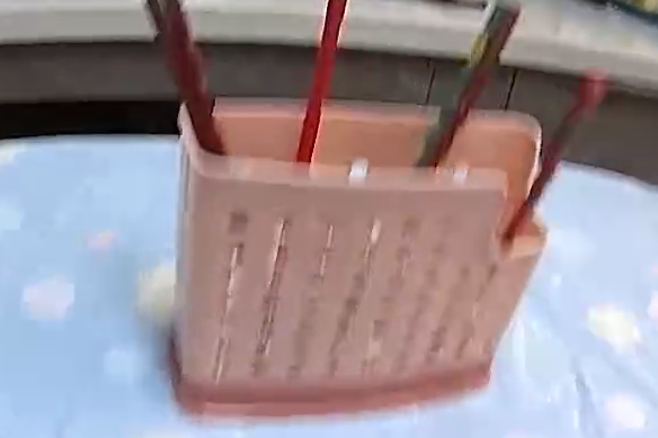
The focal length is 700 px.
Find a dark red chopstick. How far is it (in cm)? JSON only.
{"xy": [589, 89], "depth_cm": 21.5}
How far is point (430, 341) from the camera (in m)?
0.347
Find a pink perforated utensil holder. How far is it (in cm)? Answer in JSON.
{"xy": [346, 282], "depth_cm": 30.7}
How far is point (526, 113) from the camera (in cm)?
87.5
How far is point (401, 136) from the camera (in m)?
0.334
